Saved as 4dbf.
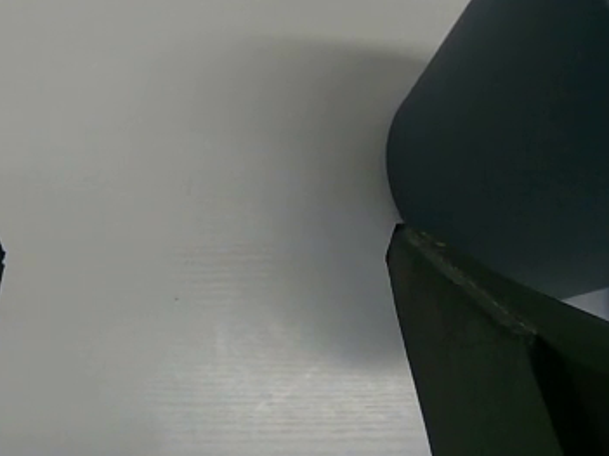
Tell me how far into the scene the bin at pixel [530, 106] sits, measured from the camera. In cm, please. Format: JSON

{"answer_cm": 27.5}

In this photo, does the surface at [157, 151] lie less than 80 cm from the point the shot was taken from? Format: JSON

{"answer": true}

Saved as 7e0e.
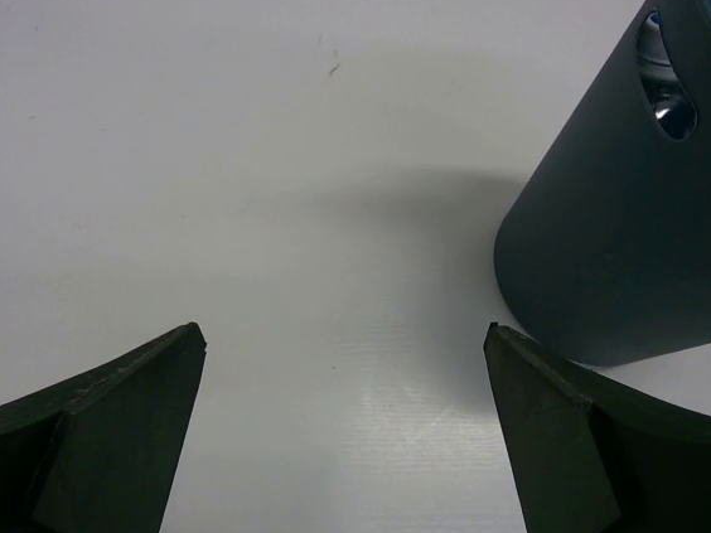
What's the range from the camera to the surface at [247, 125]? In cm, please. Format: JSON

{"answer_cm": 41.5}

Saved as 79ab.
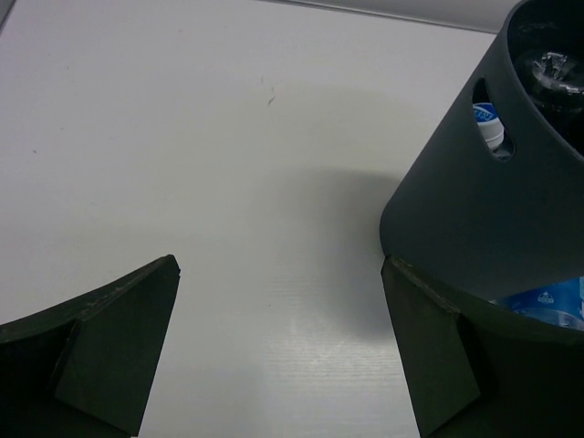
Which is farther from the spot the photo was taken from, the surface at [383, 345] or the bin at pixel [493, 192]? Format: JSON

{"answer": "surface at [383, 345]"}

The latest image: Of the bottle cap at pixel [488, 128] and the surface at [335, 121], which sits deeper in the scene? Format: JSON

{"answer": "surface at [335, 121]"}

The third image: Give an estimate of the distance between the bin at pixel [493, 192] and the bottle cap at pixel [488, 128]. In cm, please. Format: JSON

{"answer_cm": 4.2}

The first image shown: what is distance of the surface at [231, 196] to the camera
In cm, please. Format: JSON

{"answer_cm": 37.9}

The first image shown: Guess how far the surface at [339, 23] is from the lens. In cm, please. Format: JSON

{"answer_cm": 44.0}

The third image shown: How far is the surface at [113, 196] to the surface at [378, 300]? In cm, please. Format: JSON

{"answer_cm": 30.1}

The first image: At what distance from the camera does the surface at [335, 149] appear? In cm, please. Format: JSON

{"answer_cm": 40.7}

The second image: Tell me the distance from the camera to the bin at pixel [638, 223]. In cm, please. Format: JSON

{"answer_cm": 22.4}

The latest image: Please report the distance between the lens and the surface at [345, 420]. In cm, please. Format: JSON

{"answer_cm": 31.9}

